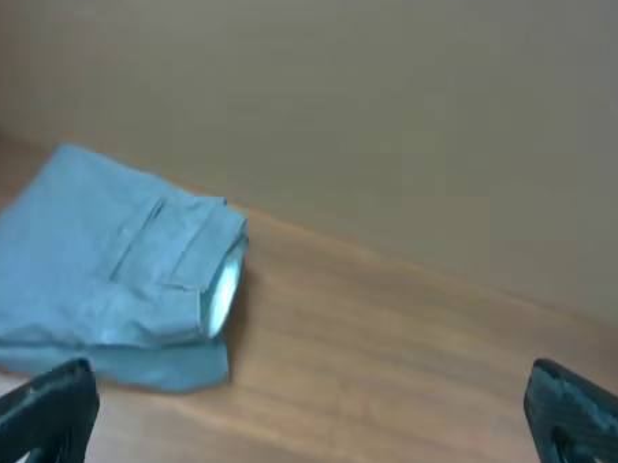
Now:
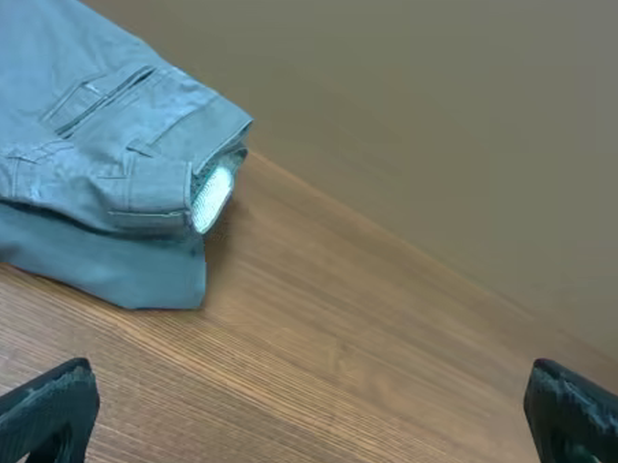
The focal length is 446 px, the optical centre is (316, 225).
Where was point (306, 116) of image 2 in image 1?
[299, 181]
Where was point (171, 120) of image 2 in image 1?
[183, 247]
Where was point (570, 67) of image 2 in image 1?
[512, 100]
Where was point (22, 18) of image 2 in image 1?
[70, 189]
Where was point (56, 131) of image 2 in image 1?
[109, 278]
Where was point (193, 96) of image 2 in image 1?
[198, 213]
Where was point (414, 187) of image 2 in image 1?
[403, 219]
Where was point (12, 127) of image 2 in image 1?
[82, 290]
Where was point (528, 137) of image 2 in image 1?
[491, 162]
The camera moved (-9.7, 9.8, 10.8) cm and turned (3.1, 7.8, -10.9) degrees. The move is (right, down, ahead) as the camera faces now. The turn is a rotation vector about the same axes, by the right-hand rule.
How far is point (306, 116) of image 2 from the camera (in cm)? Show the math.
In image 1: (299, 181)
Lens distortion: small
With the camera's turn undone = (299, 181) rotated by (-3.1, -7.8, 10.9) degrees = (245, 196)
Disparity in y = 196 − 116 = 80 px
Pixels from centre = 196 − 225 = -29 px
Depth = (focal length × move down − pixels from centre × move ahead) / disparity = (446 × 9.8 − (-29) × 10.8) / 80 = (4370.8 − (-313.2)) / 80 = 4684 / 80 = 58.5 cm
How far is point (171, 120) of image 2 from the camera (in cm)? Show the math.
In image 1: (183, 247)
Lens distortion: small
With the camera's turn undone = (183, 247) rotated by (-3.1, -7.8, 10.9) degrees = (109, 240)
Disparity in y = 240 − 120 = 120 px
Pixels from centre = 240 − 225 = 15 px
Depth = (focal length × move down − pixels from centre × move ahead) / disparity = (446 × 9.8 − 15 × 10.8) / 120 = (4370.8 − 162) / 120 = 4208.8 / 120 = 35.1 cm
